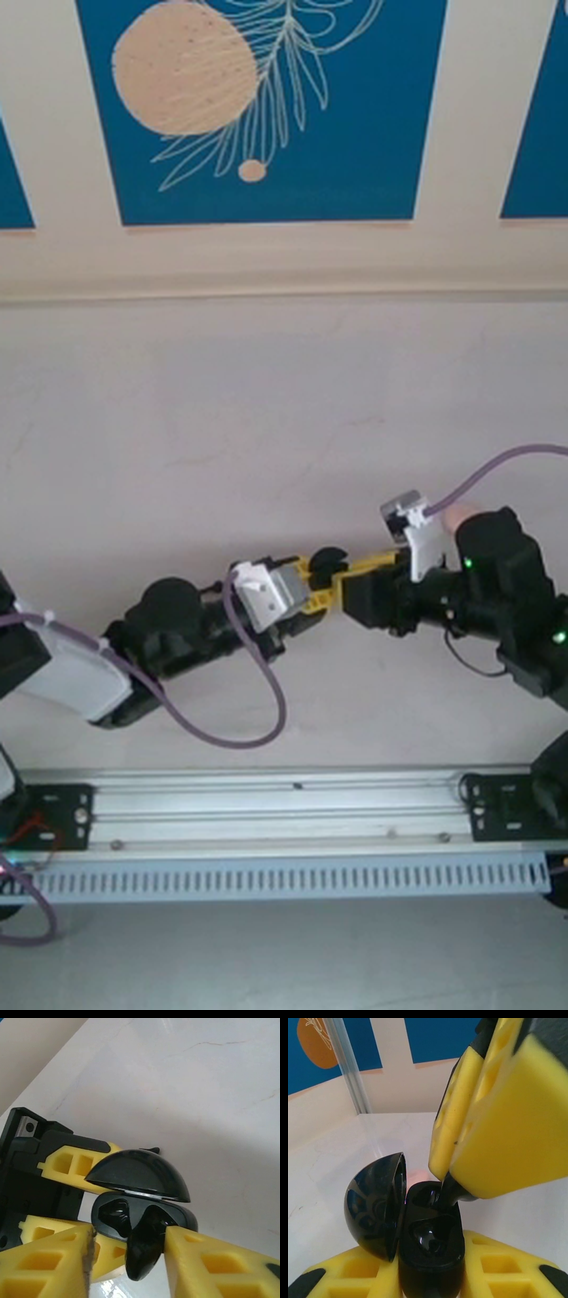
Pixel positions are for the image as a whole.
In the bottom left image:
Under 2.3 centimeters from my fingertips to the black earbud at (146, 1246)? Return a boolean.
true

